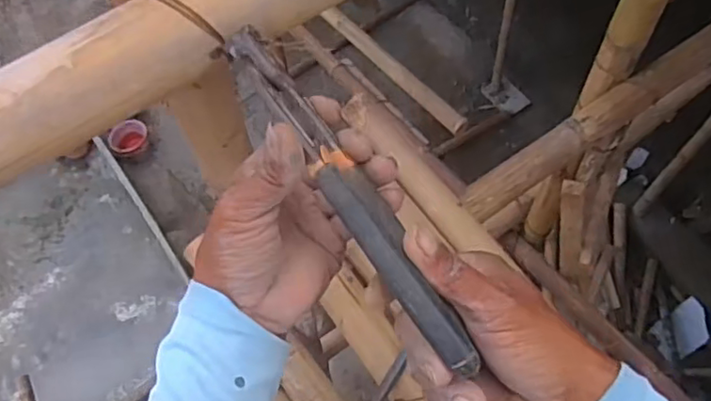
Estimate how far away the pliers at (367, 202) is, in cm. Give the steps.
Edge pixels: (240, 32), (476, 375)
True span across the view ~ 22.1 cm
Span in the image = sqrt((476 - 240)**2 + (375 - 32)**2) = 416 px
Focal length ~ 620 px
Distance from the camera = focal length * true span / span in the image = 620 * 22.1 / 416 = 32.9 cm
